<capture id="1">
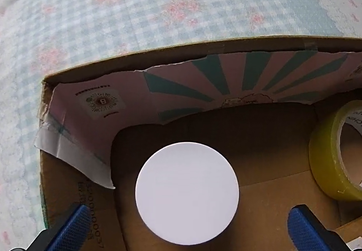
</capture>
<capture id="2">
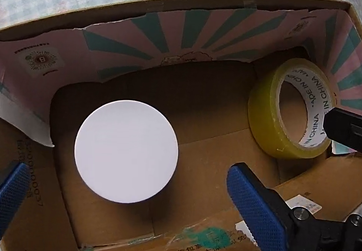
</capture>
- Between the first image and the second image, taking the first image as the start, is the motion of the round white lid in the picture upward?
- Yes.
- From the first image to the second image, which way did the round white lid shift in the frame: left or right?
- Left.
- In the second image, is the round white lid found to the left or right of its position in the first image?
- Left.
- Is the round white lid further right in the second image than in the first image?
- No.
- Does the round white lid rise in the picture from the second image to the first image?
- No.
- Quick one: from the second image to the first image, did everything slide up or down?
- Down.
